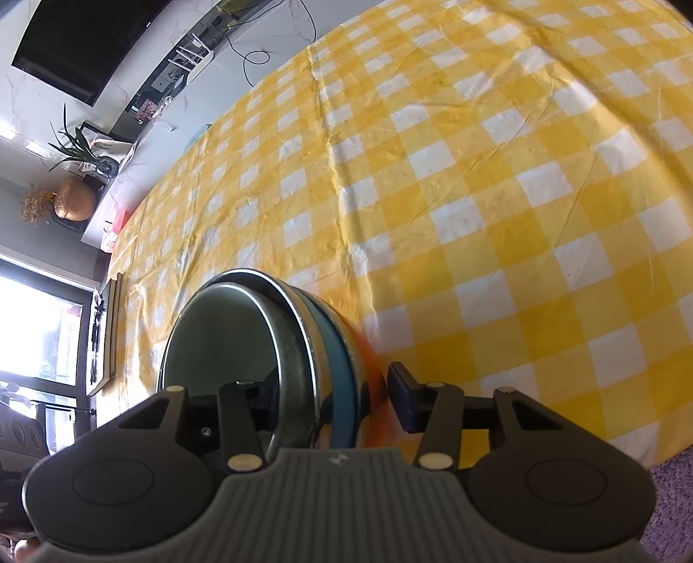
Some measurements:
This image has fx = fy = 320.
**Question:** How far into the scene is the point at (447, 138), counting from the camera? Use a full sentence.
**Answer:** The camera is separated from the point at (447, 138) by 21.6 cm.

**Question:** Estimate the camera's range to the point at (600, 387). Use a full sentence.
**Answer:** Looking through the camera, the point at (600, 387) is about 12.2 cm away.

**Question:** Estimate the distance from the camera to the point at (147, 46). Use a full sentence.
**Answer:** The point at (147, 46) appears at a camera distance of 108.9 cm.

